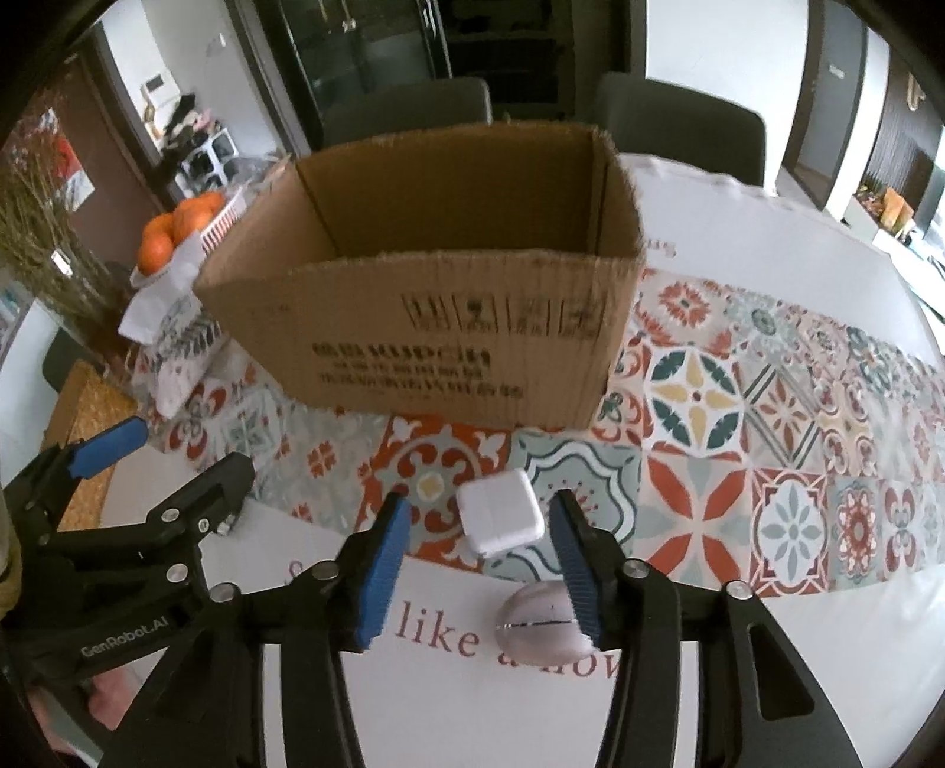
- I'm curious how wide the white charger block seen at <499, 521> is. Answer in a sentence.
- To fit around the white charger block seen at <499, 521>, the fingers should spread 4.4 centimetres.
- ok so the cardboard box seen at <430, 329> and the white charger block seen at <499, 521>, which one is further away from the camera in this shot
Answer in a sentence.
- In this photo, of the cardboard box seen at <430, 329> and the white charger block seen at <499, 521>, the more distant one is the white charger block.
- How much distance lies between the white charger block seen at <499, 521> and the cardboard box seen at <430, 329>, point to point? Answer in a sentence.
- The actual distance between the white charger block seen at <499, 521> and the cardboard box seen at <430, 329> is close to 11.0 centimetres.
